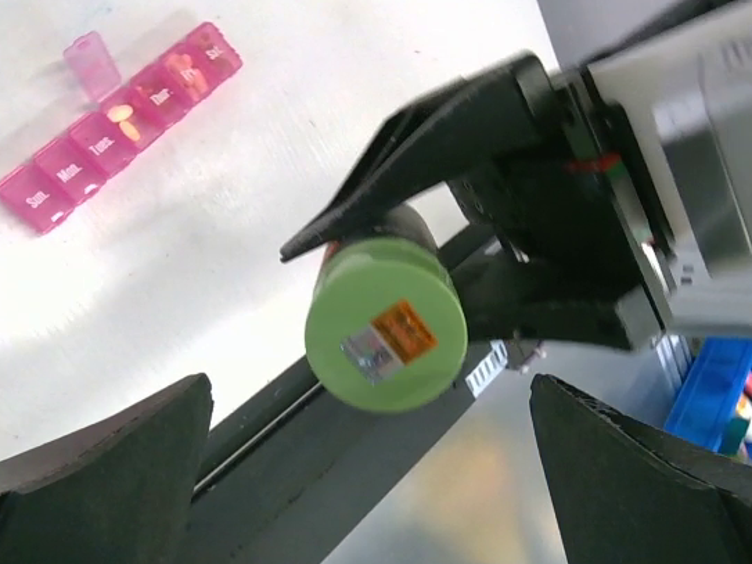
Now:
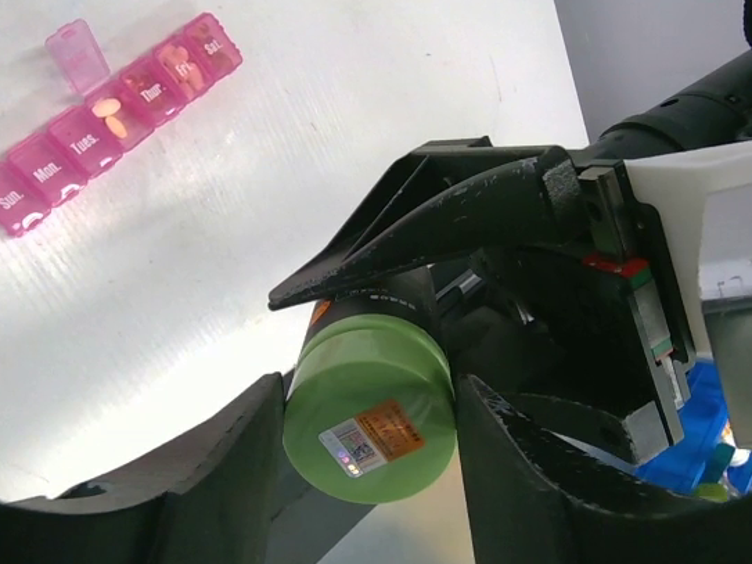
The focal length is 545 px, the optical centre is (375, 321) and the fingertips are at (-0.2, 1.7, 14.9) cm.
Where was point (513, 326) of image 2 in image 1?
[509, 262]
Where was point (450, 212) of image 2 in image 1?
[439, 134]
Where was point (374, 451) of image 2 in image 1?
[391, 354]
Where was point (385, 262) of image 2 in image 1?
[385, 195]
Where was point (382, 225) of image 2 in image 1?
[380, 164]
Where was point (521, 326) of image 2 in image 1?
[517, 262]
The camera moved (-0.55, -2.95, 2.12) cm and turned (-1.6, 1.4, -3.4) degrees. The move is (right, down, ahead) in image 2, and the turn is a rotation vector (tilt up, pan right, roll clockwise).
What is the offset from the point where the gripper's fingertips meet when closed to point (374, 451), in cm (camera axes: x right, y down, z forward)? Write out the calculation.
Match in image 1: (391, 354)
Lens distortion: small
Corrected for the turn = (391, 354) rotated by (1.6, -1.4, 3.4) degrees = (376, 339)
Shift in y = 339 - 451 = -112 px
Pixels from centre = 339 - 321 = 18 px
Depth = (focal length * move down - pixels from centre * move ahead) / shift = (545 * (-2.95) - 18 * 2.12) / (-112) = (-1607.75 - 38.16) / (-112) = -1645.91 / (-112) = 14.7 cm
Right of the camera = (x - centre x) * depth / focal length = (374 - 375) * 14.7 / 545 = 0.0 cm
Down from the camera = (y - centre y) * depth / focal length = (451 - 321) * 14.7 / 545 = 3.5 cm
Offset = (right, down, depth) - fingertips = (0.0, 3.5, 14.7) - (-0.2, 1.7, 14.9) = (0.2, 1.8, -0.2) cm
Would closing now pinch that exact spot? yes
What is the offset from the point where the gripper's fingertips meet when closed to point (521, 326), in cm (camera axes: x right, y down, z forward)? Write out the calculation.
Match in image 1: (517, 262)
Lens distortion: small
Corrected for the turn = (517, 262) rotated by (1.6, -1.4, 3.4) degrees = (507, 255)
Shift in y = 255 - 326 = -71 px
Pixels from centre = 255 - 321 = -66 px
Depth = (focal length * move down - pixels from centre * move ahead) / shift = (545 * (-2.95) - (-66) * 2.12) / (-71) = (-1607.75 - (-139.92)) / (-71) = -1467.83 / (-71) = 20.7 cm
Right of the camera = (x - centre x) * depth / focal length = (521 - 375) * 20.7 / 545 = 5.5 cm
Down from the camera = (y - centre y) * depth / focal length = (326 - 321) * 20.7 / 545 = 0.2 cm
Offset = (right, down, depth) - fingertips = (5.5, 0.2, 20.7) - (-0.2, 1.7, 14.9) = (5.7, -1.5, 5.8) cm
Would closing now pinch that exact spot? no
